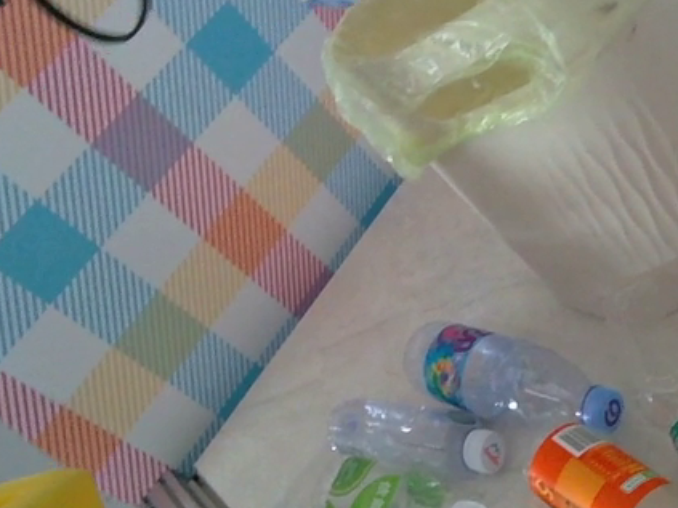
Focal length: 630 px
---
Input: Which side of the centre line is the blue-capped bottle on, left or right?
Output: right
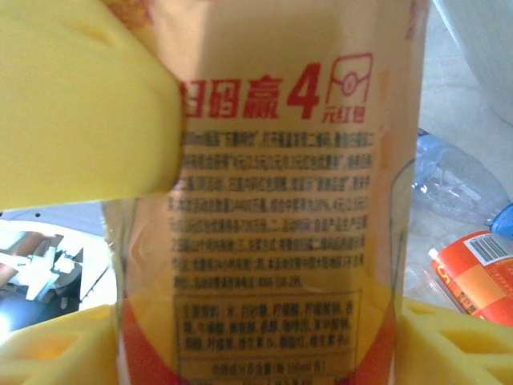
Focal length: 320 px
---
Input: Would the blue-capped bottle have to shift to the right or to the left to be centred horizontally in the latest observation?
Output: left
